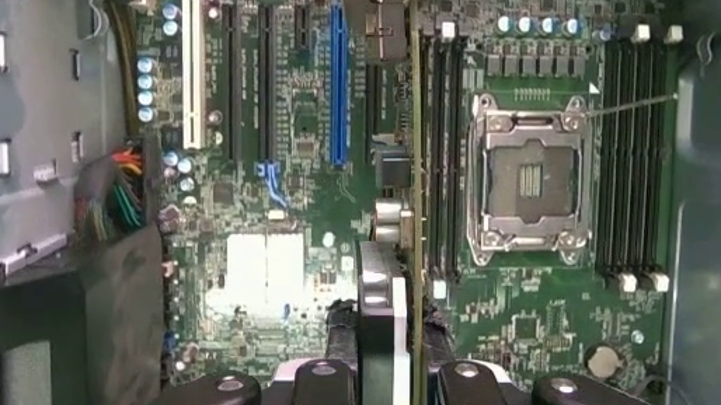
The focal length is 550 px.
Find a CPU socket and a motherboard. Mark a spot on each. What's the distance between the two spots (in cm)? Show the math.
CPU socket: pixel (529, 166), depth ~ 33.0 cm
Motherboard: pixel (547, 80), depth ~ 32.9 cm
Difference in the image plane ~ 5.2 cm
Depth difference = 33.0 - 32.9 = 0.1 cm
Straight-line distance = sqrt(difference in the image plane**2 + depth difference**2) = sqrt(5.2**2 + 0.1**2) = 5.2 cm
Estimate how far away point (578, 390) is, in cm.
9.7
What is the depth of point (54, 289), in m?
0.198
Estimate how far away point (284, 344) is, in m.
0.331
